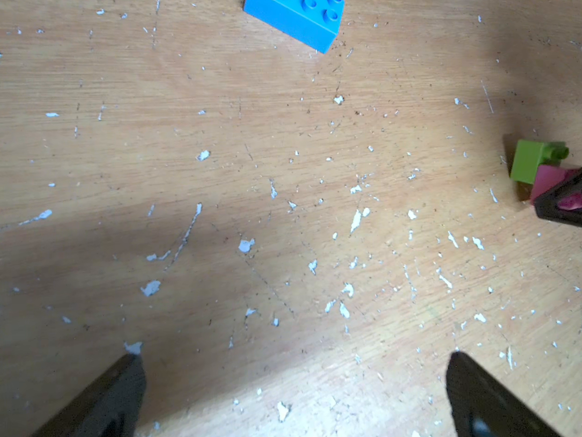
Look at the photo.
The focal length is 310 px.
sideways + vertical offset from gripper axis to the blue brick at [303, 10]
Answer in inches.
Aligning the claw with the blue brick at [303, 10] in the end effector's frame takes 0.4 inches right and 3.8 inches up.
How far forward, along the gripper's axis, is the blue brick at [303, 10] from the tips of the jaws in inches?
To be level with the blue brick at [303, 10], the gripper must still advance 6.7 inches.
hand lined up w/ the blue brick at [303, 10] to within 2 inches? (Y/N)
N
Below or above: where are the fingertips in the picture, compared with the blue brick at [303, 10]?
The fingertips appear below the blue brick at [303, 10] in the picture.
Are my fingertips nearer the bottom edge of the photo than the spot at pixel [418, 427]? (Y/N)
N.
